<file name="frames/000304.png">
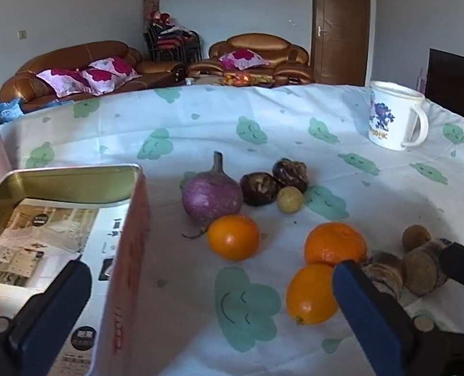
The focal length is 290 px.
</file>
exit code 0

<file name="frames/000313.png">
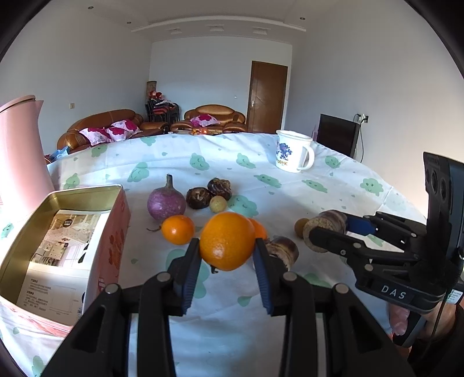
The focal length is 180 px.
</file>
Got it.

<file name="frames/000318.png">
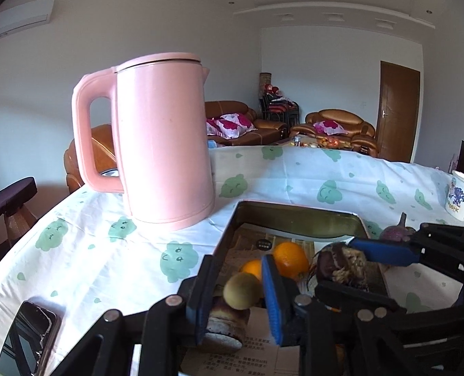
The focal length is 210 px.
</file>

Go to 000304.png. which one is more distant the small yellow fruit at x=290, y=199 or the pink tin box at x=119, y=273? The small yellow fruit
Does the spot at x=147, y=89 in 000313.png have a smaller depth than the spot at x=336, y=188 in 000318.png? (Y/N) N
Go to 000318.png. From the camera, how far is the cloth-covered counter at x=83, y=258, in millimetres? 207 mm
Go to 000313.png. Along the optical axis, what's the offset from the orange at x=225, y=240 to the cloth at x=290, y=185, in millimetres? 259 mm
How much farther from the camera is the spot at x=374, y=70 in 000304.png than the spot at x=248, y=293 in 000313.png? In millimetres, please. 3502 mm
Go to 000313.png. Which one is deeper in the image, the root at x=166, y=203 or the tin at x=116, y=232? The root
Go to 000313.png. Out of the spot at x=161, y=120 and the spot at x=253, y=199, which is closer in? The spot at x=253, y=199
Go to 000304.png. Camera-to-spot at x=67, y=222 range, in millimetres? 241 mm
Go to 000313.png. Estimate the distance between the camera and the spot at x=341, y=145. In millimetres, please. 1363 mm
